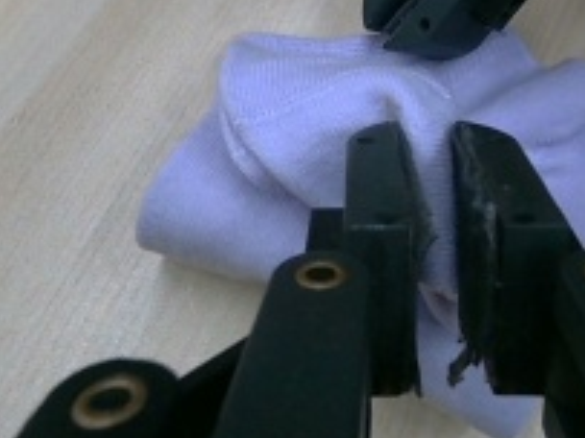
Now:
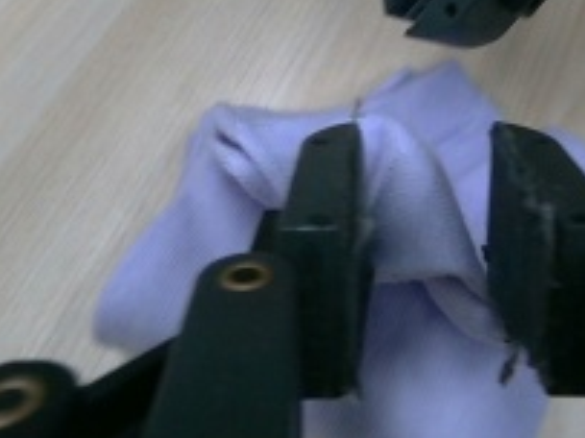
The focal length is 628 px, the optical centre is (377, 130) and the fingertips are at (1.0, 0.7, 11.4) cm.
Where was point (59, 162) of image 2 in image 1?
[104, 70]
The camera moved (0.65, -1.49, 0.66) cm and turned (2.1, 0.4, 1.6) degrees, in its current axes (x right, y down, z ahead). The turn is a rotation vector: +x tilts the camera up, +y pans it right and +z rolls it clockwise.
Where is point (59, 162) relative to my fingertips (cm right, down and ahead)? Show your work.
In image 1: (104, 70)
Lens distortion: small
With the camera's turn undone = (104, 70) rotated by (-2.1, -0.4, -1.6) degrees = (98, 101)
Disparity in y = 101 - 162 = -61 px
Pixels from centre = 101 - 130 = -29 px
Depth = (focal length * move down - pixels from centre * move ahead) / disparity = (628 * (-1.49) - (-29) * 0.66) / (-61) = (-935.72 - (-19.14)) / (-61) = -916.58 / (-61) = 15.0 cm
Right of the camera = (x - centre x) * depth / focal length = (59 - 377) * 15.0 / 628 = -7.6 cm
Down from the camera = (y - centre y) * depth / focal length = (162 - 130) * 15.0 / 628 = 0.8 cm
From the fingertips = (right, down, depth) - fingertips = (-7.6, 0.8, 15.0) - (1.0, 0.7, 11.4) = (-8.6, 0.1, 3.6) cm
Would closing now pinch that exact spot? no
